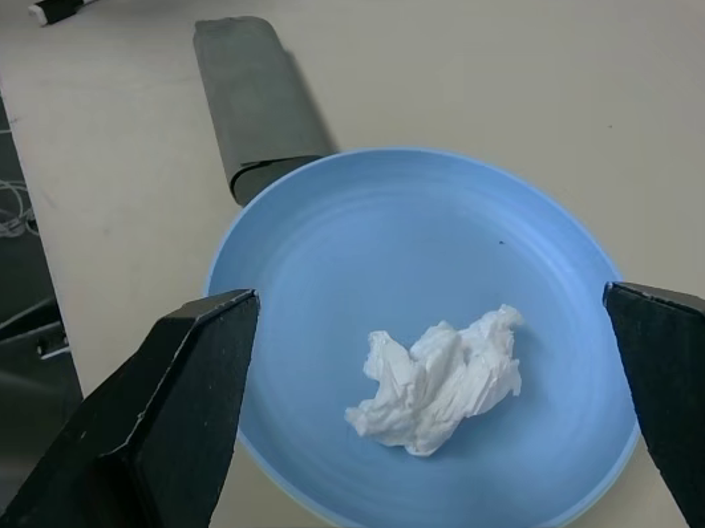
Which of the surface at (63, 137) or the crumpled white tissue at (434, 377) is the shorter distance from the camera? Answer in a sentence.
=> From the camera's viewpoint, the closer of the surface at (63, 137) and the crumpled white tissue at (434, 377) is the crumpled white tissue at (434, 377).
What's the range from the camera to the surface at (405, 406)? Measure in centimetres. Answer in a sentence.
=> The camera is separated from the surface at (405, 406) by 19.3 cm.
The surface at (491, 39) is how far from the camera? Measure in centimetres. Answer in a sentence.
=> Relative to the camera, the surface at (491, 39) sits at a depth of 41.7 cm.
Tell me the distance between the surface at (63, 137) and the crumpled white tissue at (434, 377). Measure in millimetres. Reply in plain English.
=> Straight-line distance, the surface at (63, 137) to the crumpled white tissue at (434, 377): 271 mm.
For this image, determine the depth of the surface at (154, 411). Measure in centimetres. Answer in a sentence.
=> The distance between the lens and the surface at (154, 411) is 6.4 cm.
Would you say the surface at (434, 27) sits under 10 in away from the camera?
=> no
